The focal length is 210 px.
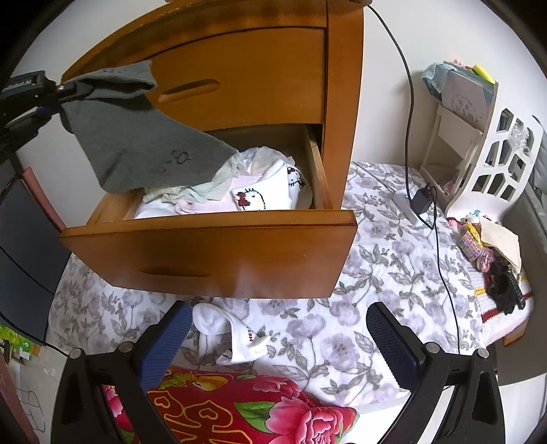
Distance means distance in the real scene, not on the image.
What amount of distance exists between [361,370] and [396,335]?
307 millimetres

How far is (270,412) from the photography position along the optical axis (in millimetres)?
171

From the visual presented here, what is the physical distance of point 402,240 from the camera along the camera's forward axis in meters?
0.461

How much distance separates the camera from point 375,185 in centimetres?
58.8

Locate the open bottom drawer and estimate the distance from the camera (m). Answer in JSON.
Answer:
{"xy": [219, 253], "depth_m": 0.189}

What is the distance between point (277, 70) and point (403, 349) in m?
0.305

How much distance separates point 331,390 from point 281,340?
0.429ft

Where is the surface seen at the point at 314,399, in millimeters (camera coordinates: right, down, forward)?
(61, 269, 271)

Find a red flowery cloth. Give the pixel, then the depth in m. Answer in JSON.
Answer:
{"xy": [246, 410], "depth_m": 0.171}

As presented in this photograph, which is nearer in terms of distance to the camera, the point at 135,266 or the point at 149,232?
the point at 149,232

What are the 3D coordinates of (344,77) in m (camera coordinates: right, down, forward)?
(0.087, -0.212, 0.201)

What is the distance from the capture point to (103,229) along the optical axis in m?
0.172

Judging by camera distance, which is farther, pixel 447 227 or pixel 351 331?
pixel 447 227

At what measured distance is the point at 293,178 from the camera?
0.296 metres

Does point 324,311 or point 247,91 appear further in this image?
point 324,311

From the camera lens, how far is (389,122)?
56.0 cm

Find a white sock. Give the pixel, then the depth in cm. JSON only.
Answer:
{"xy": [236, 338], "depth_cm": 29.6}

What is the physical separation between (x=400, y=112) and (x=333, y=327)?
69.5 cm

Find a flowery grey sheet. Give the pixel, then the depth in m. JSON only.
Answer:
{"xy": [376, 273], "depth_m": 0.412}

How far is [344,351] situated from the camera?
1.058ft

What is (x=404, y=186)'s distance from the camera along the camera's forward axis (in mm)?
587
